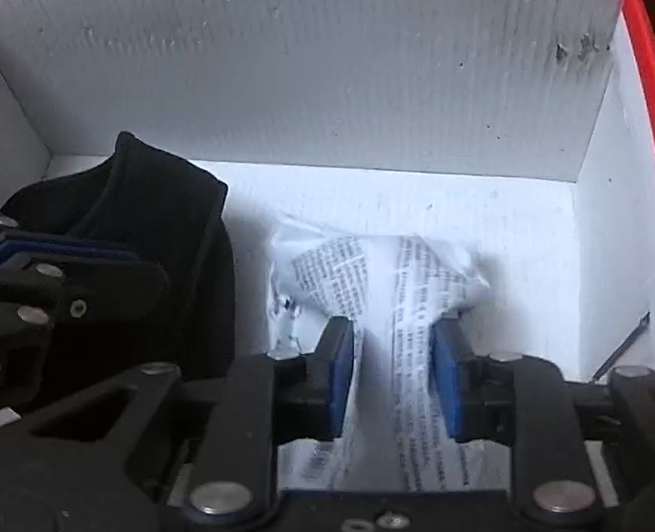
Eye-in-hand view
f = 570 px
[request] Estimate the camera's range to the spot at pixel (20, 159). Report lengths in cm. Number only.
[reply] 26.6
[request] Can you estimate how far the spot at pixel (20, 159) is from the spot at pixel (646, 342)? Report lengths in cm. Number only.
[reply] 28.3
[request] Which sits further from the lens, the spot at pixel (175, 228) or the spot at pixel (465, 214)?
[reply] spot at pixel (465, 214)
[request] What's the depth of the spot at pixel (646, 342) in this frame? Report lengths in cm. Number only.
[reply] 13.1
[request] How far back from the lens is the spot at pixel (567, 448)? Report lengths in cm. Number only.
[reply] 6.8
